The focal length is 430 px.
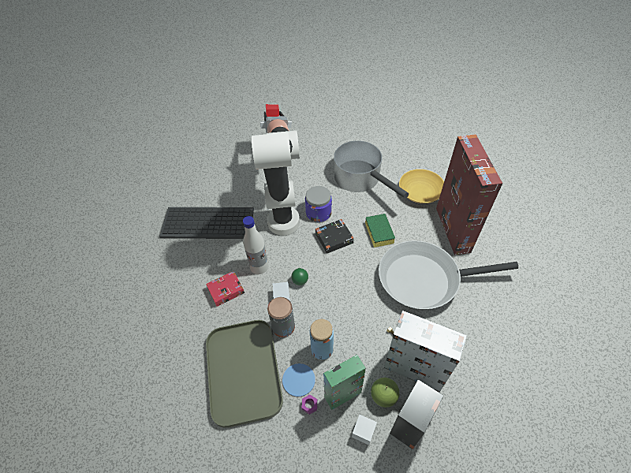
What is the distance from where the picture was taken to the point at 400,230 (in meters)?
1.44

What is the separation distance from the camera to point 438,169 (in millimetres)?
1612

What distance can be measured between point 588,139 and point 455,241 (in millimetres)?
807

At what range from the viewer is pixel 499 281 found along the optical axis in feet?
4.32

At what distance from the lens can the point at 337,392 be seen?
1017 millimetres

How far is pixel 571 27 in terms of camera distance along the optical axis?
218.6 cm

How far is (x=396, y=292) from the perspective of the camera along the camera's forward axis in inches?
51.19

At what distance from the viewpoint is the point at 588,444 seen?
3.415ft

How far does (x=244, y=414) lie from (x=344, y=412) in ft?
0.83

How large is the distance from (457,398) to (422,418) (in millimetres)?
231

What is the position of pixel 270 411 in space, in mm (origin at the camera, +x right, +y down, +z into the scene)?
(-115, 447, 1103)

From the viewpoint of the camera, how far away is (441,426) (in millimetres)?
1074

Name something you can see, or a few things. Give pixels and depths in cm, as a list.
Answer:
- coaster [298, 380]: 114.9 cm
- can [281, 317]: 113.2 cm
- sponge [379, 230]: 140.5 cm
- tray [243, 374]: 116.4 cm

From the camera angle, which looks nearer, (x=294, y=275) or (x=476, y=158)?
(x=476, y=158)

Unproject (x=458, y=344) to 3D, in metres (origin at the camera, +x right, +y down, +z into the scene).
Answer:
(0.322, 0.242, 0.976)

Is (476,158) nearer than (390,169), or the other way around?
(476,158)

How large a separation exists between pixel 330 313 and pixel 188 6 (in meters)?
2.06
